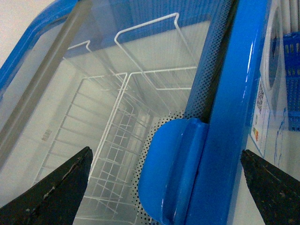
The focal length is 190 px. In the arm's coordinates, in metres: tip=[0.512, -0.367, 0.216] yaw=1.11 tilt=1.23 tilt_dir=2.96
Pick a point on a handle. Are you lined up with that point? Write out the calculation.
Handle: pixel (171, 173)
Going straight down, the gripper lands at: (192, 170)
Offset right in the picture ≈ -0.012 m
Offset up in the picture ≈ -0.001 m
Picture right, in the arm's axes = (cos(yaw), sin(yaw)) = (cos(1.11), sin(1.11)) = (0.445, 0.896)
Picture up, in the arm's axes = (-sin(yaw), cos(yaw)) = (-0.896, 0.445)
Move = offset right · picture right + offset up · picture up = -0.012 · (0.445, 0.896) + (-0.001) · (-0.896, 0.445) = (-0.004, -0.011) m
New position = tip + move = (0.512, -0.367) + (-0.004, -0.011) = (0.508, -0.378) m
Distance to move = √((-0.004)² + (-0.011)²) = 0.012 m
Lined up (within 0.02 m)? 0.012 < 0.02, so yes
